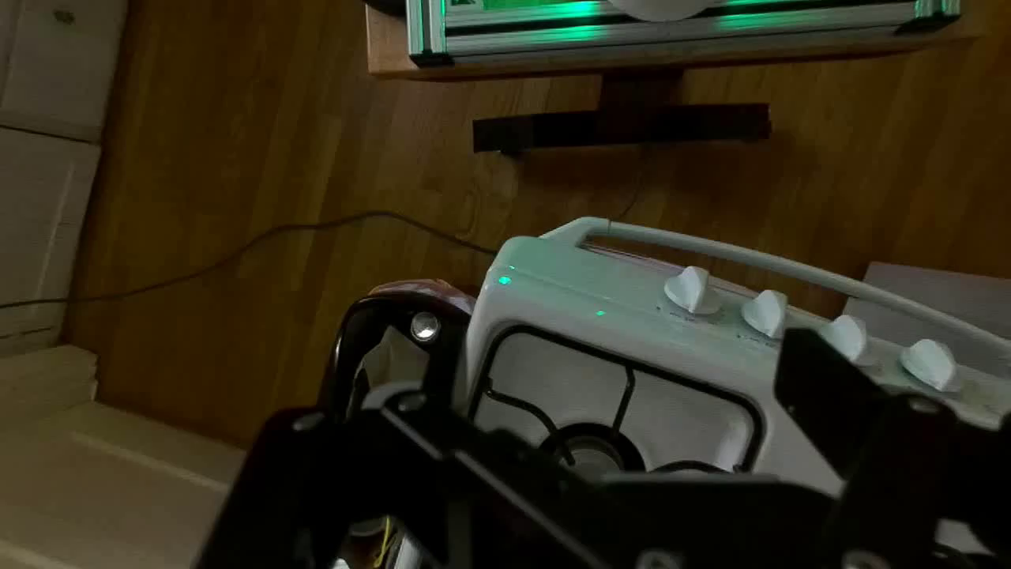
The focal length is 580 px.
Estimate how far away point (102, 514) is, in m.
1.134
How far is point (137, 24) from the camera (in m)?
1.454
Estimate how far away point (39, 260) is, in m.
1.427
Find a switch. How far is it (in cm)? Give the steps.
Pixel: (689, 293)
Edges: (681, 271), (700, 313)
Size in pixels = sqrt((700 - 681)^2 + (313 - 271)^2) = 46 px
True size ≈ 4.1 cm
Depth = focal length * true size / size in pixels = 580 * 4.1 / 46 = 51.7 cm
